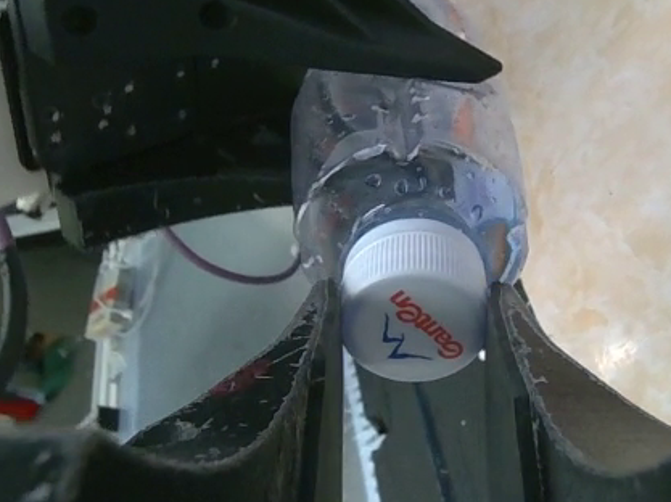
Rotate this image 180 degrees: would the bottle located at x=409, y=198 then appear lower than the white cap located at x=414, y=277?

Yes

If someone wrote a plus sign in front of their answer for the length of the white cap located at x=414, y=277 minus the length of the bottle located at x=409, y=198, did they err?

Yes

